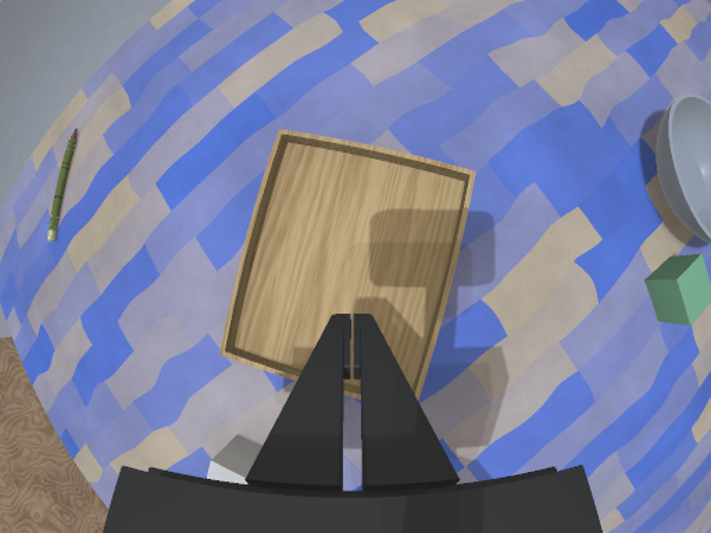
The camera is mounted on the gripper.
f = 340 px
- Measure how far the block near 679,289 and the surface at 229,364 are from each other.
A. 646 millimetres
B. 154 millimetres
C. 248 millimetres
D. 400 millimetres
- C
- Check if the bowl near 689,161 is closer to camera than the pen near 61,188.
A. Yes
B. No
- A
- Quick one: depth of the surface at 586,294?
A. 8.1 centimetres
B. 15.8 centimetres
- B
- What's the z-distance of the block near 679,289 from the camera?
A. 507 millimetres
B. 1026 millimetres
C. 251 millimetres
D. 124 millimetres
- D
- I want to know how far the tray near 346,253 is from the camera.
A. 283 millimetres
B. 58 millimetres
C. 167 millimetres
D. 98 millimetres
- C
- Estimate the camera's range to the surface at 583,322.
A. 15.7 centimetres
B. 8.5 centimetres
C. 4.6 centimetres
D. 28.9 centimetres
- A
